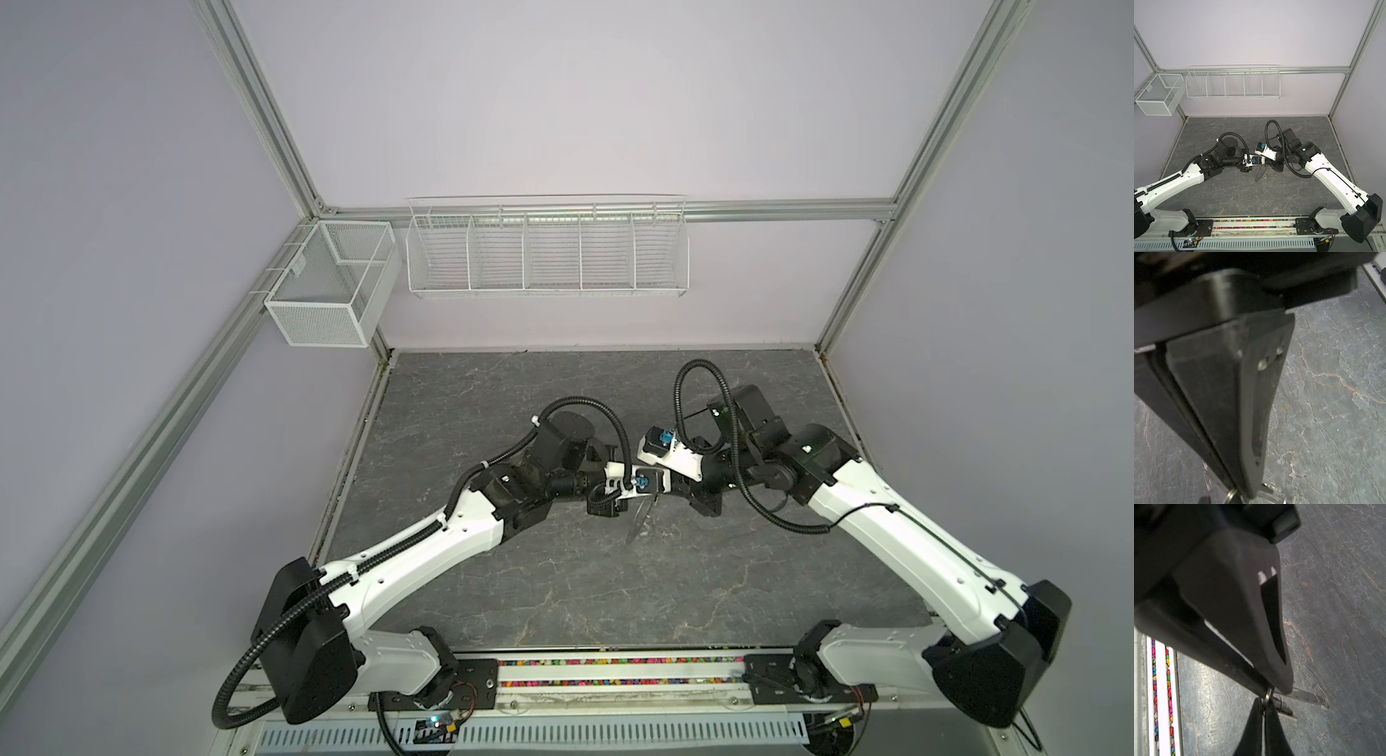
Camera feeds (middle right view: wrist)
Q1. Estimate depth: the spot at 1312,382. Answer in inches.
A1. 14.5 inches

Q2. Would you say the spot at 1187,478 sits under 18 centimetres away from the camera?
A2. no

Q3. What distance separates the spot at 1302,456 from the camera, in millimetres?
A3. 313 millimetres

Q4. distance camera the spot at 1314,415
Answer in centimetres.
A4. 33.9 centimetres

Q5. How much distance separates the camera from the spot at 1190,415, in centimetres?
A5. 6.5 centimetres

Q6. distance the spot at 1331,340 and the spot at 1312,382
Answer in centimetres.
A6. 8.5 centimetres

